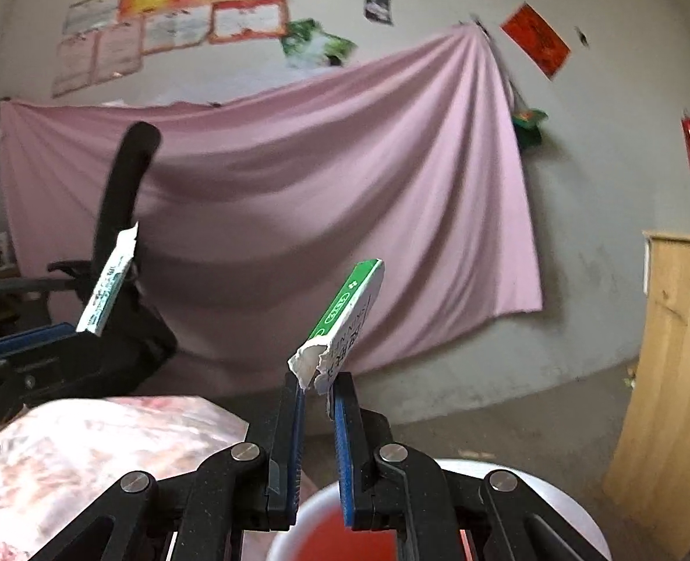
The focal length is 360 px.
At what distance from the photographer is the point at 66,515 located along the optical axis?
175 millimetres

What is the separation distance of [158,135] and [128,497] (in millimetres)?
846

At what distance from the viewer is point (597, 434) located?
99.1 centimetres

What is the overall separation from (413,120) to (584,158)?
88.6 cm

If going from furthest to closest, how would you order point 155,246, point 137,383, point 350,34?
point 350,34, point 155,246, point 137,383

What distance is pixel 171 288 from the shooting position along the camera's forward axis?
3.258 ft

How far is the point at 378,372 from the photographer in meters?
1.216

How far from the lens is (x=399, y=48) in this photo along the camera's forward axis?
3.648 ft

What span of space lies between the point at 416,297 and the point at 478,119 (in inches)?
26.59

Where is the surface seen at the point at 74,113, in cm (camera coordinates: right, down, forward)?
(-89.3, -57.8, 85.6)

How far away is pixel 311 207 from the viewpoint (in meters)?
1.071

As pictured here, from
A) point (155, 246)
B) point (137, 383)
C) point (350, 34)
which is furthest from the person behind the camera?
point (350, 34)

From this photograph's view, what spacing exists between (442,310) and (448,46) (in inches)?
39.04

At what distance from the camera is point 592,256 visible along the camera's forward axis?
4.420 feet

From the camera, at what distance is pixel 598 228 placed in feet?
4.399

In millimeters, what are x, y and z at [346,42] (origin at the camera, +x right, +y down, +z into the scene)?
(26, -850, 1078)

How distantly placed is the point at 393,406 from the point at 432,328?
32.4cm

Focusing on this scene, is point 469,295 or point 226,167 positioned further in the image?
point 469,295

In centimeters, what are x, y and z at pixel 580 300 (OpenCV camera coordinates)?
(105.8, 8.0, 135.4)

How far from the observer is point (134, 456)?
0.282 meters

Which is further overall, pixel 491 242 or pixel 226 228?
pixel 491 242

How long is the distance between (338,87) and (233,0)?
22.24 inches

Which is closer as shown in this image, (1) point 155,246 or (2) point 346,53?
(1) point 155,246
